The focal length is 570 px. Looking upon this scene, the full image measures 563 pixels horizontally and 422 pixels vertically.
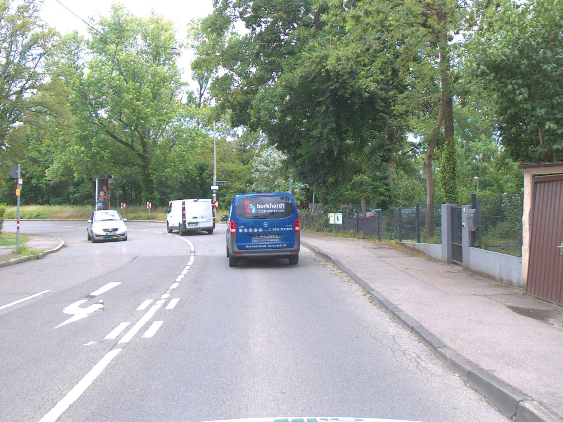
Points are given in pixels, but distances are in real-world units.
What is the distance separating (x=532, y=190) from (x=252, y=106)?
68.5 ft

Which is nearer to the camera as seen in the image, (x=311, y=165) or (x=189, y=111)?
(x=311, y=165)

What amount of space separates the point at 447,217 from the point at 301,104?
15.2 meters

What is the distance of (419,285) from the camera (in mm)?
10330

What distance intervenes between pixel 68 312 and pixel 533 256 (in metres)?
7.55

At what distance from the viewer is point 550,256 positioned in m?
8.91

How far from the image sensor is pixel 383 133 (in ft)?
87.3

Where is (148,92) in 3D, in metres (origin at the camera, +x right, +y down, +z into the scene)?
(-11.22, -9.59, 48.15)

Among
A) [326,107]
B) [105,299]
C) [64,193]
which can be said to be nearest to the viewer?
[105,299]

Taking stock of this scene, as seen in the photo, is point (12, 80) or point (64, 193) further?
point (64, 193)

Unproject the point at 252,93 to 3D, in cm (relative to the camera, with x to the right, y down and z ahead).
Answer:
(-147, -578, 2929)

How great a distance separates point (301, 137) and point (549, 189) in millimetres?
20330

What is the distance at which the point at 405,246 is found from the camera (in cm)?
1834

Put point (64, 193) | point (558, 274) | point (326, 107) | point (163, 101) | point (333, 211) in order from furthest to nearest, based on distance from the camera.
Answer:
1. point (64, 193)
2. point (163, 101)
3. point (333, 211)
4. point (326, 107)
5. point (558, 274)

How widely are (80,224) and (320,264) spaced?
38.9m

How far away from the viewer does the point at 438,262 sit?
45.7 ft

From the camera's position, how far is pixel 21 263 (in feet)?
58.8

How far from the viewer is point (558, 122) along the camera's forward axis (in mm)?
9770

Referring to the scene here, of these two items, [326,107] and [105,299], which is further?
[326,107]

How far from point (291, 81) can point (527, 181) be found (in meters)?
16.6

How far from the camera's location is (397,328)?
721 centimetres

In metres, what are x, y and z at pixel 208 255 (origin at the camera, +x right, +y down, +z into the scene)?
(-2.35, 1.38, 18.42)

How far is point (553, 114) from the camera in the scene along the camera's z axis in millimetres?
11316
